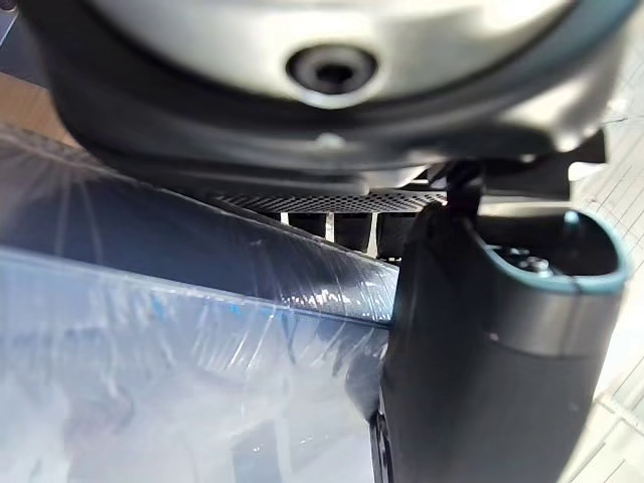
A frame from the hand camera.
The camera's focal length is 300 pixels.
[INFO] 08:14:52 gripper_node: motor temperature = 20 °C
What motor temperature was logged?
The logged motor temperature was 20 °C.
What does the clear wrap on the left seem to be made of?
It seems to be made of thin, shiny plastic film.
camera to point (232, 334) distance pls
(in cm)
about 6.6 cm
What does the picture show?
A close-up shows dark and silver gripper parts beside a flat, shiny, wrinkled plastic-wrapped item, with a bright, pale surface in the background at right.
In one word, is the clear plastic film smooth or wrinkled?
Wrinkled
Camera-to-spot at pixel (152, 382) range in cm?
about 6.4 cm
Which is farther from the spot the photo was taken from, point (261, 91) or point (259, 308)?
point (259, 308)
